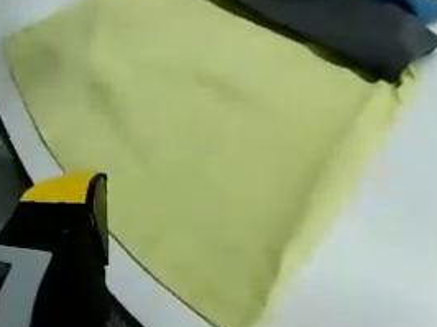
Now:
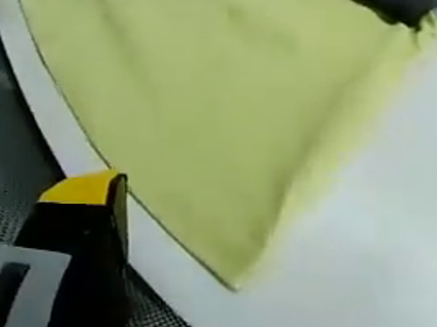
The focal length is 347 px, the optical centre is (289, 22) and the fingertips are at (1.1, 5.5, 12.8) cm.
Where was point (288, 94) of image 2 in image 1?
[277, 159]
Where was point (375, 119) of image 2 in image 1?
[362, 174]
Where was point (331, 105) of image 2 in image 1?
[318, 164]
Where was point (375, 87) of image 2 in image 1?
[361, 143]
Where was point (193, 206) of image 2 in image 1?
[195, 267]
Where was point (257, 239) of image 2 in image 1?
[259, 298]
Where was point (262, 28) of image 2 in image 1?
[246, 97]
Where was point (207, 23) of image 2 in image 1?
[194, 97]
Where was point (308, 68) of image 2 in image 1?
[293, 131]
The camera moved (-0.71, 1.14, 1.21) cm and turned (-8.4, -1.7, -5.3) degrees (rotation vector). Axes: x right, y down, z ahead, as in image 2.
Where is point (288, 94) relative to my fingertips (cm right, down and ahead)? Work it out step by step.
Same point in image 1: (277, 159)
Lens distortion: too large to triangulate
Estimated depth ≈ 20.5 cm
Right of the camera = (x − centre x) × depth / focal length = (288 − 289) × 20.5 / 347 = -0.1 cm
Down from the camera = (y − centre y) × depth / focal length = (94 − 22) × 20.5 / 347 = 4.3 cm
From the fingertips = (right, down, depth) − fingertips = (-0.1, 4.3, 20.5) − (1.1, 5.5, 12.8) = (-1.2, -1.2, 7.7) cm
Is that point where the fingertips would close? no
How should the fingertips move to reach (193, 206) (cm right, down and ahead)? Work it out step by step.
Same point in image 1: (195, 267)
Lens distortion: too large to triangulate
Estimated depth ≈ 14.8 cm
Right of the camera ≈ -4.7 cm
Down from the camera ≈ 9.0 cm
From the fingertips = (right, down, depth) − fingertips = (-4.7, 9.0, 14.8) − (1.1, 5.5, 12.8) = (-5.8, 3.5, 2.0) cm
Is that point where the fingertips would close? no
